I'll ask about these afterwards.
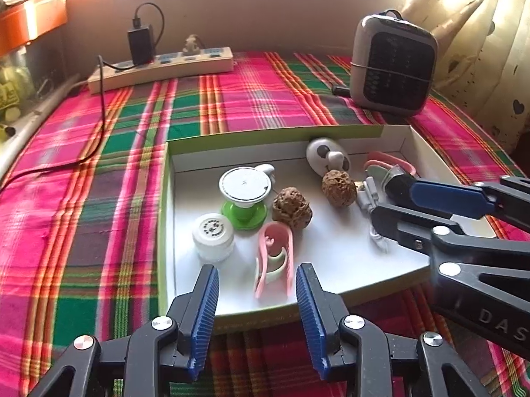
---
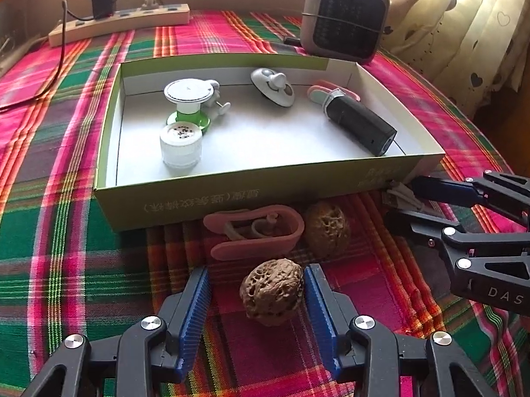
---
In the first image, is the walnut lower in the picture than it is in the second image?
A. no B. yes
A.

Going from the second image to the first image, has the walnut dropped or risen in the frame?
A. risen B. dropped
A.

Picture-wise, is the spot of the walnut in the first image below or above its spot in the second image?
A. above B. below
A.

